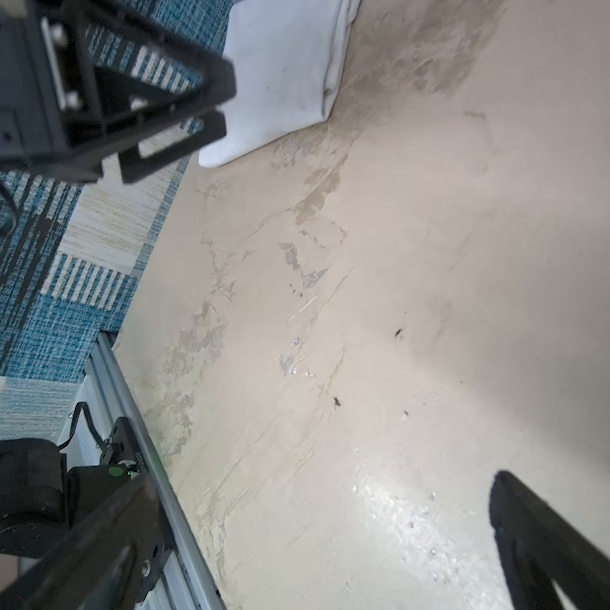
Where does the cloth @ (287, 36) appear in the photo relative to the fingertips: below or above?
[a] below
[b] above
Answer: b
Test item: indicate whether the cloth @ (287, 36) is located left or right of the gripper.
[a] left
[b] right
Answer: a
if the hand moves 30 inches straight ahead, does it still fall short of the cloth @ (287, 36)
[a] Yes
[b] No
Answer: b
